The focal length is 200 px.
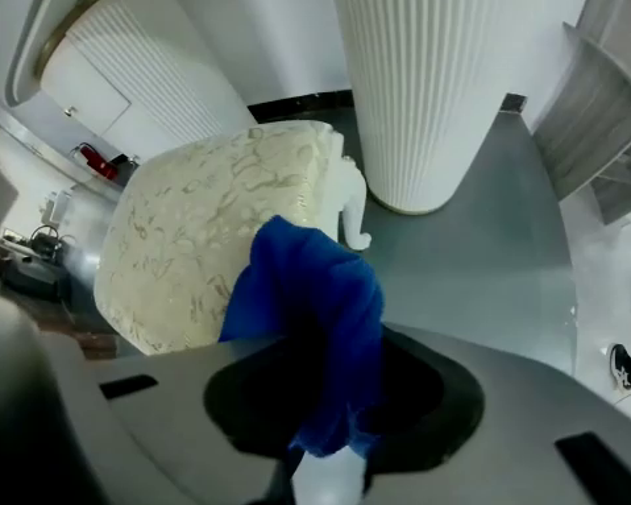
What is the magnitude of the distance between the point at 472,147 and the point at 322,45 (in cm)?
59.8

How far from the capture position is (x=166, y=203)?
6.92 inches

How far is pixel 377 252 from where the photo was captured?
515 millimetres

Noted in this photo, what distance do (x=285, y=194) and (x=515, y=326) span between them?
0.62 meters

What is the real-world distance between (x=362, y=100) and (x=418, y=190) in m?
0.23

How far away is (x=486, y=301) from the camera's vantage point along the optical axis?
1.297 feet

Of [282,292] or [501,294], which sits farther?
[501,294]

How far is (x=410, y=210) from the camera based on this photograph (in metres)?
0.48

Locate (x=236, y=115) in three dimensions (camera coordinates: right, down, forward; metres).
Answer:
(-0.261, -0.414, 0.523)

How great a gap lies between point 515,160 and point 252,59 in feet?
3.31

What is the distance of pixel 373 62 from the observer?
0.601 ft

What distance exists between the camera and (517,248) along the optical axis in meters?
0.38

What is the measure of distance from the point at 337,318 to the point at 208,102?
616 mm

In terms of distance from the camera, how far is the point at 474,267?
421mm

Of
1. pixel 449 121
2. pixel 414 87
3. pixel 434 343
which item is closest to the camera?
pixel 434 343

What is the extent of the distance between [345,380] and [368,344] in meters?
0.02

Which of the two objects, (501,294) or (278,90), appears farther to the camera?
(278,90)

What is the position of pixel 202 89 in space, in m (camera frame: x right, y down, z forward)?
(-0.313, -0.404, 0.388)

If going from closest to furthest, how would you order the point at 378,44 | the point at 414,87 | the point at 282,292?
1. the point at 282,292
2. the point at 378,44
3. the point at 414,87

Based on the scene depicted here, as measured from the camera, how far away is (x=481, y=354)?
6.0 cm

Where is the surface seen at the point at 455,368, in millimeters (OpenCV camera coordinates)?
(47, 43, 57)

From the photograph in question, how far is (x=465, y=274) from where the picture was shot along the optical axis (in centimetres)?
42.7
